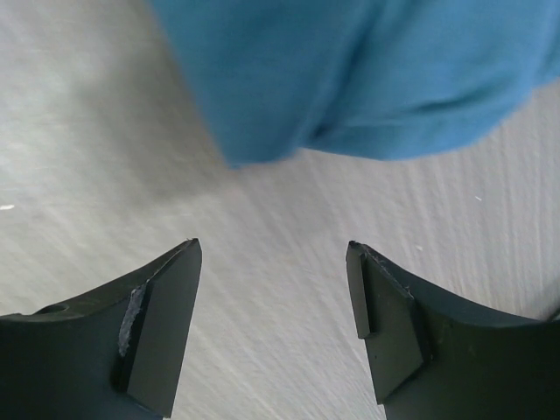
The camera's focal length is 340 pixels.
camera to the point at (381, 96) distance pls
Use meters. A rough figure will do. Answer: about 0.13 m
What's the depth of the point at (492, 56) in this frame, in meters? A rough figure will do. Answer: about 0.13 m
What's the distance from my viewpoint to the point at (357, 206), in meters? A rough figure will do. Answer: about 0.23 m
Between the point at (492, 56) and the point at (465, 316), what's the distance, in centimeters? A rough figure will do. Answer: about 11 cm
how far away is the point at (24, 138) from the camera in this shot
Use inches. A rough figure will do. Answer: about 6 in
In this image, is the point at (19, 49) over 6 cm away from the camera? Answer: yes
